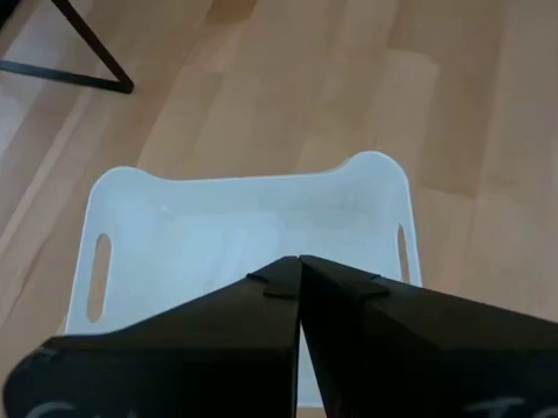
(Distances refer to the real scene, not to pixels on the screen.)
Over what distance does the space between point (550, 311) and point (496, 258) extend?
0.048 meters

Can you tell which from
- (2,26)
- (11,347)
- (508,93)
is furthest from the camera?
(2,26)

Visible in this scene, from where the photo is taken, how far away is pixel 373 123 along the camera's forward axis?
1.138 feet

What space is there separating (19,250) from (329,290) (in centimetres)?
34.6

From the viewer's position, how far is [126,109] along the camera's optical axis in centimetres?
37.6

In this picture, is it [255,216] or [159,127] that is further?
[159,127]

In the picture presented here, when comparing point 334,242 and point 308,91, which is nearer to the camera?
point 334,242

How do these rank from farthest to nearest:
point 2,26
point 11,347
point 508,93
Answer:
point 2,26 > point 508,93 > point 11,347

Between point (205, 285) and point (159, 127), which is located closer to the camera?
point (205, 285)

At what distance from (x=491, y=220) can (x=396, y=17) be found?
0.231 meters

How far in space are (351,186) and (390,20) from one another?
0.199 meters

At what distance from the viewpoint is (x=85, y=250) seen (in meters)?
0.318

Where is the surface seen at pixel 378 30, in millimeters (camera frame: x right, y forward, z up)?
(101, 391, 183)

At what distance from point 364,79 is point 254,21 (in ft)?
0.469

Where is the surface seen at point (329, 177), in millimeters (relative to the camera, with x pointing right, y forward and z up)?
(43, 328, 27)

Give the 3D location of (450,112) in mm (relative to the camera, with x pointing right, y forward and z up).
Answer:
(154, 346, 87)

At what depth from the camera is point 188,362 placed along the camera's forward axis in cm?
3.6

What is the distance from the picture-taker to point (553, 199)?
0.307 meters

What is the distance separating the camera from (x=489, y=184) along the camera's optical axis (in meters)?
0.315

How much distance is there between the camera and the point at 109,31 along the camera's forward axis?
425 mm

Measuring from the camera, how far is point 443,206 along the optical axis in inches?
12.22

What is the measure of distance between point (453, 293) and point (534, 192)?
0.362 feet

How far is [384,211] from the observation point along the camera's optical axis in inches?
12.26
